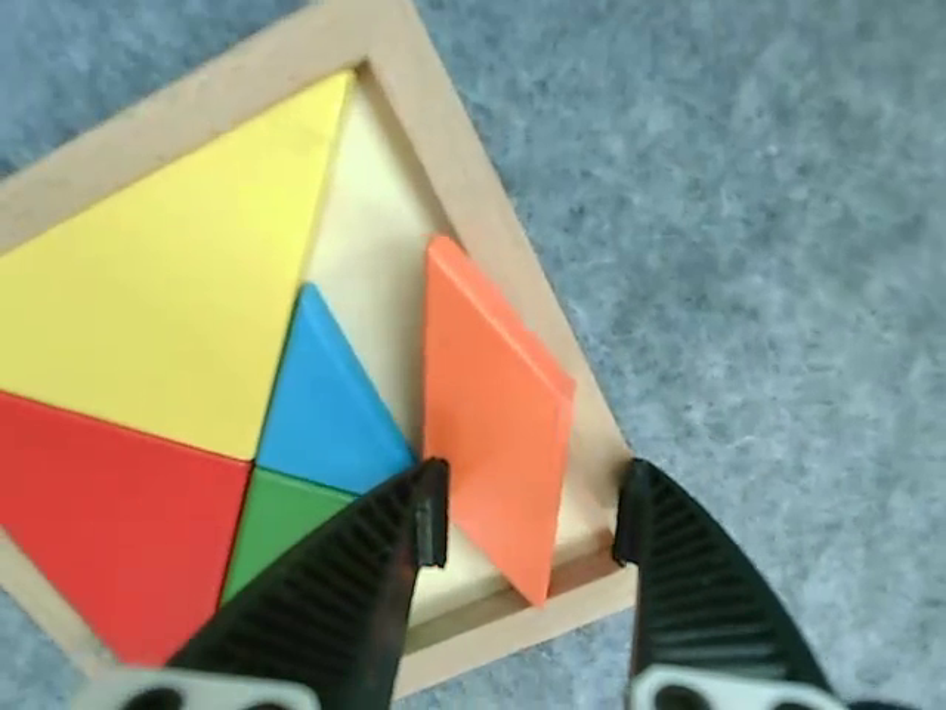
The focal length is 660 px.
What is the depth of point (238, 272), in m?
0.107
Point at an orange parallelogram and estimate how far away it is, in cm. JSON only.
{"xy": [497, 414], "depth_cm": 11.6}
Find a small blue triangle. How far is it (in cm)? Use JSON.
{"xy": [333, 408], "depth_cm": 11.7}
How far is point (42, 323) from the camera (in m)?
0.109
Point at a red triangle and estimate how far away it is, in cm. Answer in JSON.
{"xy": [105, 518], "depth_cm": 12.2}
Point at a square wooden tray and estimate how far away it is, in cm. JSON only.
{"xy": [469, 170], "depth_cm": 10.4}
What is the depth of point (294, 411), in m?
0.116
